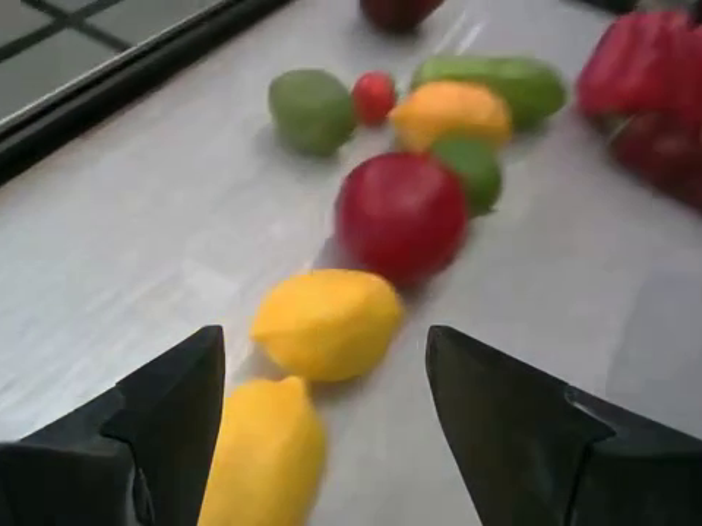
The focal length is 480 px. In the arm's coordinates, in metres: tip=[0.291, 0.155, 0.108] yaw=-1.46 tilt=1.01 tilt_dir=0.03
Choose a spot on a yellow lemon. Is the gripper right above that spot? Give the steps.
Yellow lemon: pixel (331, 313)
Spot straight below the gripper: (284, 445)
Gap right in the picture ≈ 0.019 m
Gap up in the picture ≈ 0.052 m
Picture right, in the arm's axes = (cos(yaw), sin(yaw)) = (cos(-1.46), sin(-1.46)) = (0.111, -0.994)
Picture up, in the arm's axes = (-sin(yaw), cos(yaw)) = (0.994, 0.111)
Move = gap right * picture right + gap up * picture up = 0.019 * (0.111, -0.994) + 0.052 * (0.994, 0.111) = (0.054, -0.013) m
Goal = tip + move = (0.291, 0.155) + (0.054, -0.013) = (0.345, 0.142) m
Length of the move = sqrt(0.054^2 + (-0.013)^2) = 0.056 m
Lined up (within 0.02 m)? 0.056 >= 0.02, so no
